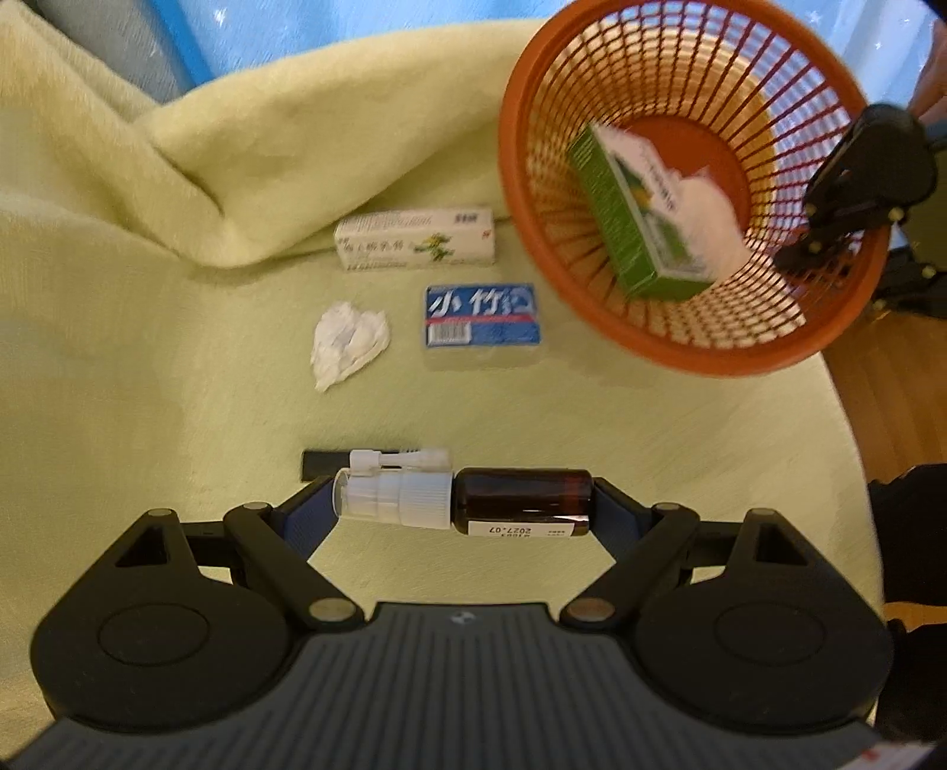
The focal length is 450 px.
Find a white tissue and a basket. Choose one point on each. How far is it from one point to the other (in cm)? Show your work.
White tissue: pixel (350, 338), depth ≈ 29.7 cm
Basket: pixel (734, 92), depth ≈ 22.2 cm
Offset across the image ≈ 32.9 cm
Depth offset = 29.7 - 22.2 = 7.5 cm
Straight-line distance = sqrt(offset across the image^2 + depth offset^2) = sqrt(32.9^2 + 7.5^2) = 33.7 cm
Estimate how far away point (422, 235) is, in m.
0.317
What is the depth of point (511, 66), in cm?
23.7
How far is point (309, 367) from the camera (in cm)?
31.0
